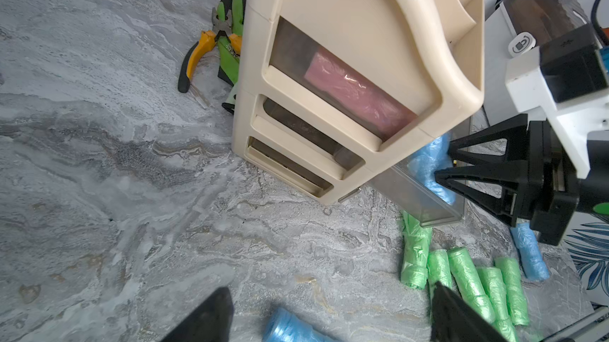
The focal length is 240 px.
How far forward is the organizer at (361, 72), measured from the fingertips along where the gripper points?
Around 11.1 centimeters.
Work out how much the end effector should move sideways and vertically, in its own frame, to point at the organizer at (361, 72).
1.9 centimeters to the right and 6.8 centimeters up.
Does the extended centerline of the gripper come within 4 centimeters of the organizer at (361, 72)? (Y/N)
N.
